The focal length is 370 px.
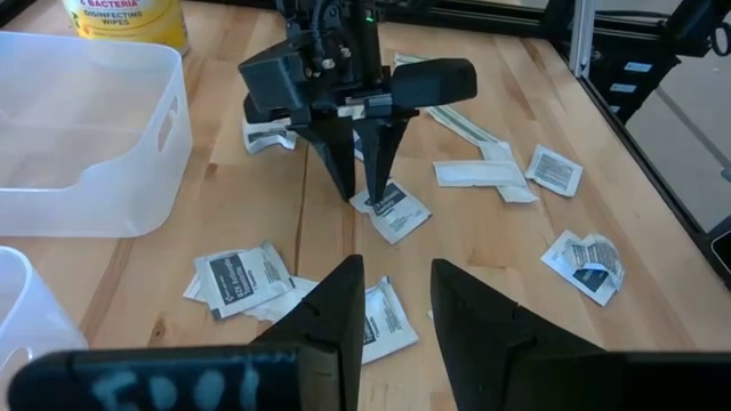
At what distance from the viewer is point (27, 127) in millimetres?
332

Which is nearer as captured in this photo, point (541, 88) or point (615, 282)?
point (615, 282)

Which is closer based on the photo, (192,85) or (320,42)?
(320,42)

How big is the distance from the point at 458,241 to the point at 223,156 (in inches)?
8.80

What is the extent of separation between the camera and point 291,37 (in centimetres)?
24.8

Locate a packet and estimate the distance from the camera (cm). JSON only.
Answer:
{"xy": [394, 214], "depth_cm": 32.0}

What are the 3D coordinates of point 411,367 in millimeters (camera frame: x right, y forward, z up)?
(28, 240, -103)

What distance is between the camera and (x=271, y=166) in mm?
339

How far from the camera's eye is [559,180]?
0.37 metres

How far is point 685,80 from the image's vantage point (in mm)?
2031

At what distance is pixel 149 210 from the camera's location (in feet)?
0.87

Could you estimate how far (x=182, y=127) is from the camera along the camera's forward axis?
0.31 m

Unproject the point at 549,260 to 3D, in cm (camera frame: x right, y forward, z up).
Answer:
(15.2, 30.8, -4.3)

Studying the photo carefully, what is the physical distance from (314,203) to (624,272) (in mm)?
268

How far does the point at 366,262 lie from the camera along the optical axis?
11.29 inches

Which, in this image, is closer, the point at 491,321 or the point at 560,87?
the point at 491,321

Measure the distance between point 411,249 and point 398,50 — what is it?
32.0cm

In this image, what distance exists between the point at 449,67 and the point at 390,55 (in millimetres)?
295
